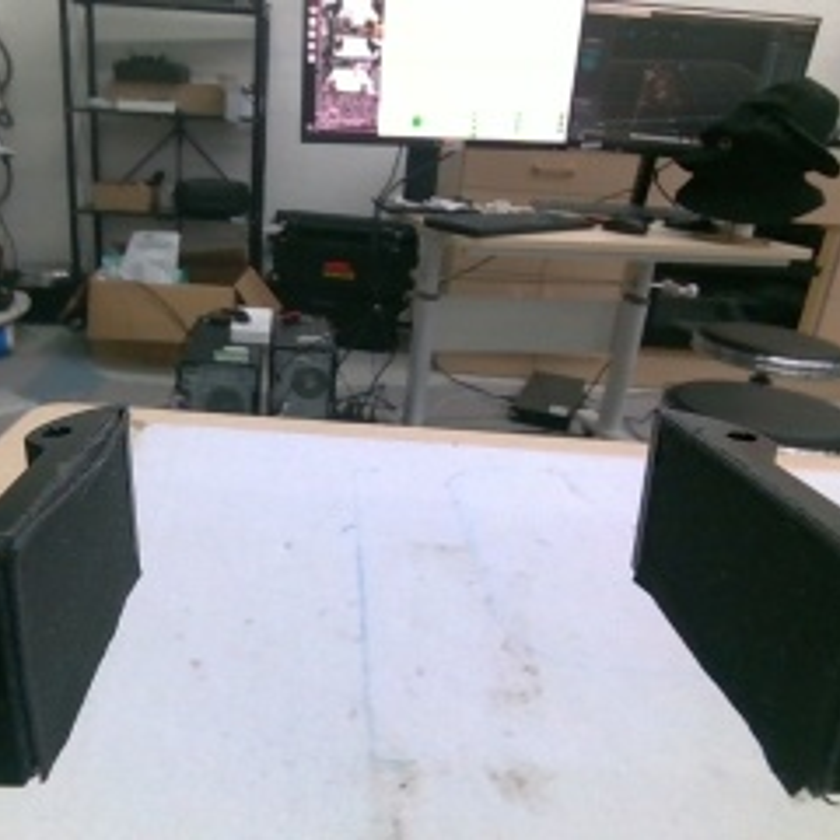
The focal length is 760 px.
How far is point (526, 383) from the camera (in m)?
2.55
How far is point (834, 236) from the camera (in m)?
2.53
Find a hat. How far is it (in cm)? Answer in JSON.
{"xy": [761, 148], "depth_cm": 150.7}
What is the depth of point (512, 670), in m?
0.28
